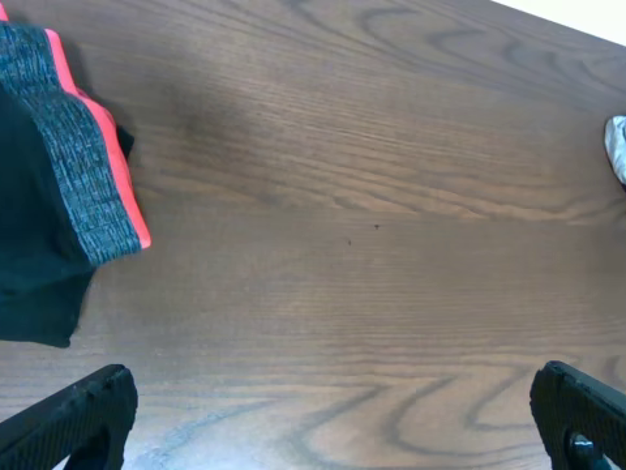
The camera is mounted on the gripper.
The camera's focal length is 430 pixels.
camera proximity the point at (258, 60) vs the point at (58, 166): The point at (58, 166)
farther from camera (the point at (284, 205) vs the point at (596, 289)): The point at (596, 289)
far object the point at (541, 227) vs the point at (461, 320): The point at (541, 227)
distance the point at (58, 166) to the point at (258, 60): 248 millimetres
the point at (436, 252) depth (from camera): 472 millimetres
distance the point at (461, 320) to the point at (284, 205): 232 millimetres
